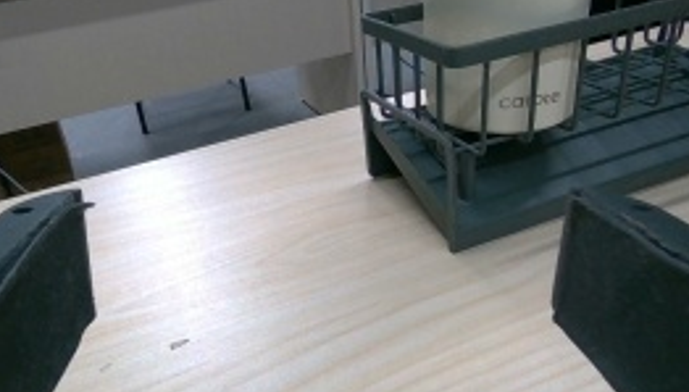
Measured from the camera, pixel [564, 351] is two hundred thirty-nine millimetres away.
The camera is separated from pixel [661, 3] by two hundred eighty-six millimetres.
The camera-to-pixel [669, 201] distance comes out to three hundred twenty-seven millimetres.
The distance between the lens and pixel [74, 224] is eighty-eight millimetres.
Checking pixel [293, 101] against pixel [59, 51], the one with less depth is pixel [59, 51].
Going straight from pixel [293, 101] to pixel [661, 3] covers two thousand one hundred ten millimetres.
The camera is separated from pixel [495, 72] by two hundred eighty millimetres.
